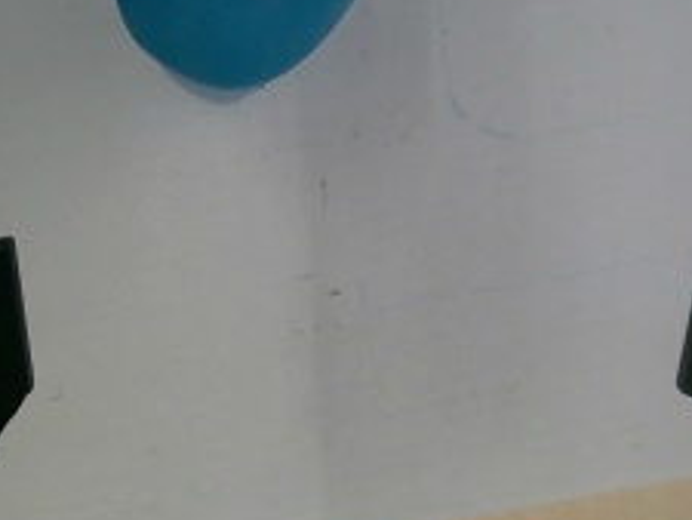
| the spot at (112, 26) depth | 275mm. |
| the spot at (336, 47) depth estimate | 295mm. |
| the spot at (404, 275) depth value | 326mm. |
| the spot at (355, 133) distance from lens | 306mm. |
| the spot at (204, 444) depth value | 328mm. |
